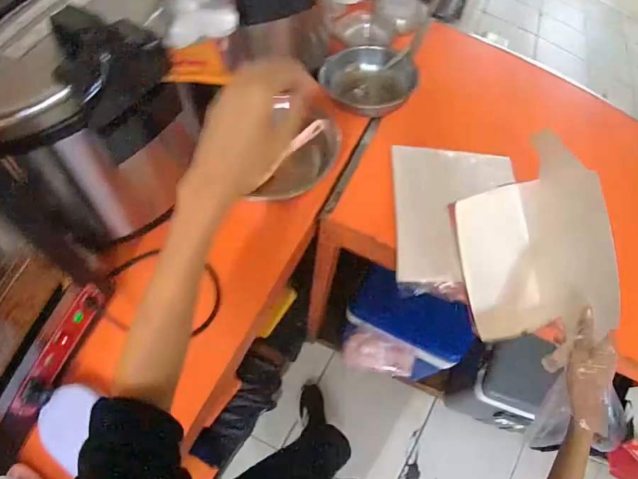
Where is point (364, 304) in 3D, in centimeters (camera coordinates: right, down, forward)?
(11.1, 15.7, 105.4)

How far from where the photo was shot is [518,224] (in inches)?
21.59

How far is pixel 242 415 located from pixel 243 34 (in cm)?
105.2

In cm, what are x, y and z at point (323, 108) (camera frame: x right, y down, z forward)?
(1.1, -24.9, 80.6)

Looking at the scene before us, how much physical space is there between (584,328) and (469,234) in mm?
182

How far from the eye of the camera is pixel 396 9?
0.941 metres

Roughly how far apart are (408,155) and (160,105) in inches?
18.65

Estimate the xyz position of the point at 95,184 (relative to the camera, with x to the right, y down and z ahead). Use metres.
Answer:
(-0.336, -0.082, 0.595)

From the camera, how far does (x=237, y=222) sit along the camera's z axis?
74.4cm

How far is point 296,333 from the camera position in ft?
4.650

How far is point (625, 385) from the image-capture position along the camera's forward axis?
1187 millimetres

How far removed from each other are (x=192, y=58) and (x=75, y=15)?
0.163 meters

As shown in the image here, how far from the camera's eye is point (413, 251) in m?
0.727

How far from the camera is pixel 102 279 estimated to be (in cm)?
64.3

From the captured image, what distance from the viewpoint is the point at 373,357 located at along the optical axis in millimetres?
1014

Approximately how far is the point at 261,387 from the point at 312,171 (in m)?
0.788

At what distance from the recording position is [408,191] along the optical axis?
29.89 inches
